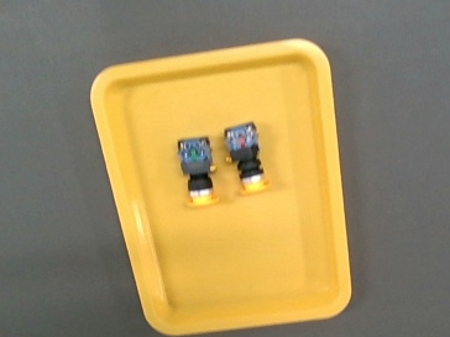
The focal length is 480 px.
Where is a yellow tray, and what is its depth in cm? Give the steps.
Location: (257, 259)
Endpoints: (205, 51), (245, 326)
Apparent size = √((245 − 205)² + (326 − 51)²) = 278 px
Actual size ≈ 33.3 cm
Distance = focal length × actual size ÷ apparent size = 480 × 33.3 ÷ 278 = 57.5 cm
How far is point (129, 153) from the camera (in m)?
0.564
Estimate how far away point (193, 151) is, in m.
0.539
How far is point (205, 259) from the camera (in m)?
0.614
